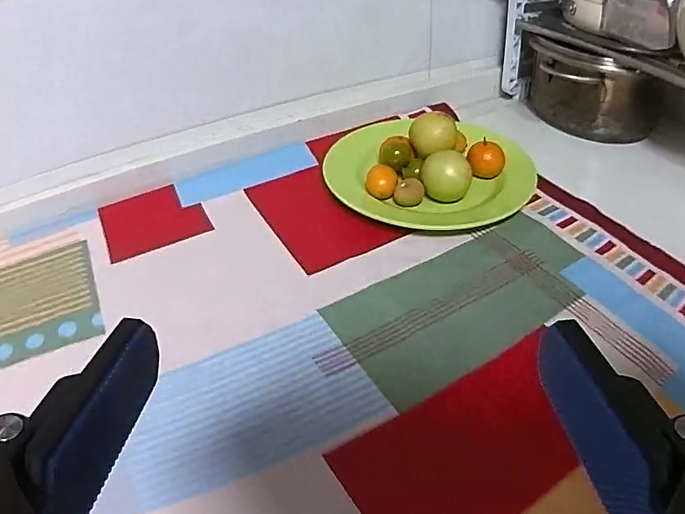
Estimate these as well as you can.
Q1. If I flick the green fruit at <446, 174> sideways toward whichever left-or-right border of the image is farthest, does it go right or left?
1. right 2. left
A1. 2. left

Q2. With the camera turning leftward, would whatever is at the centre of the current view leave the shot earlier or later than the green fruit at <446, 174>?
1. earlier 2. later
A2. 2. later

